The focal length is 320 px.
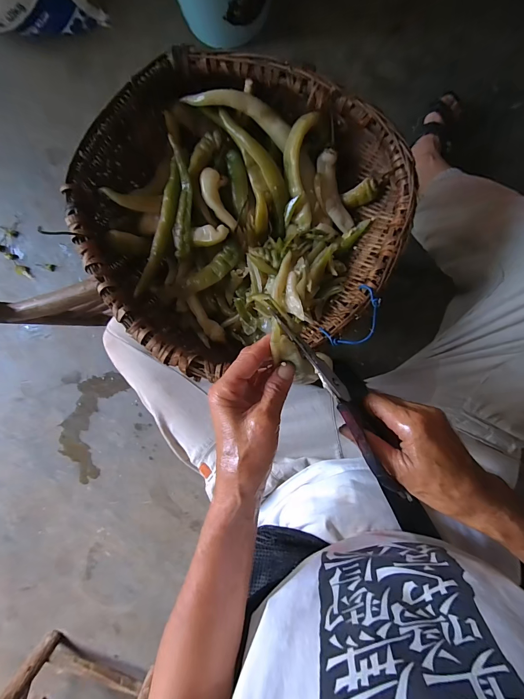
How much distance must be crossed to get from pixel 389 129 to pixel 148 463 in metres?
0.885

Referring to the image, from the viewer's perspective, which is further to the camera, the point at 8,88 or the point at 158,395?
the point at 8,88

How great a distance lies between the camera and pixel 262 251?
1.334ft

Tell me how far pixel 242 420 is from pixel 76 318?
0.544 metres

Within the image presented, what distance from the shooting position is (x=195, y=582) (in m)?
0.269

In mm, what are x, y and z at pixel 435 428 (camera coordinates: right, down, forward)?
(144, 65, 267)

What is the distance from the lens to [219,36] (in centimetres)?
69.8

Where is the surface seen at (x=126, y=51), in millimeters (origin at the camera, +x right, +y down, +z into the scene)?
(-338, -744, 802)

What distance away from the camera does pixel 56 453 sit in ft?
2.943

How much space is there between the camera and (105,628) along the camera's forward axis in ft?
3.056

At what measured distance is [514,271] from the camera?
1.383 ft

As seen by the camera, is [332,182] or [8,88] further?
[8,88]

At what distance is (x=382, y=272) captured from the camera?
358 mm

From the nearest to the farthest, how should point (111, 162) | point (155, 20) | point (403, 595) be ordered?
point (403, 595), point (111, 162), point (155, 20)

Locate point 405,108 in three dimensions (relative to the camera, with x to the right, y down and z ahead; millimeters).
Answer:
(318, -534, 713)

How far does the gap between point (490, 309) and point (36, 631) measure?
55.05 inches

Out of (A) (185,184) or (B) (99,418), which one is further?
(B) (99,418)

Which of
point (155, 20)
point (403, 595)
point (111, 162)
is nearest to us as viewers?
point (403, 595)

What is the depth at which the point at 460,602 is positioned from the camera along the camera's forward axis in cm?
22.3

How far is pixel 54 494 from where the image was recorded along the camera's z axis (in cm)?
91.0

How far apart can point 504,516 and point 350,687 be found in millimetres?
170

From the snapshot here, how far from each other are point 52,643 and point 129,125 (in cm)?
128.5

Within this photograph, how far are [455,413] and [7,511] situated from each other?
1157mm
